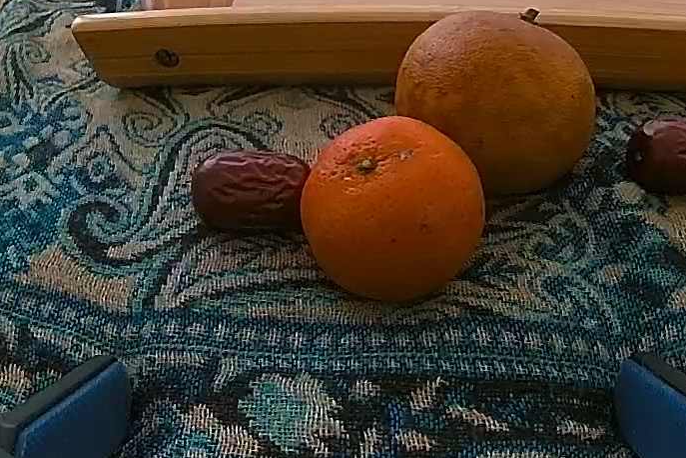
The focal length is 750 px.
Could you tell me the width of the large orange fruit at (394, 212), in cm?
Probably around 4.0 centimetres.
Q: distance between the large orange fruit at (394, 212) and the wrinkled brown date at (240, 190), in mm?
About 41 millimetres.
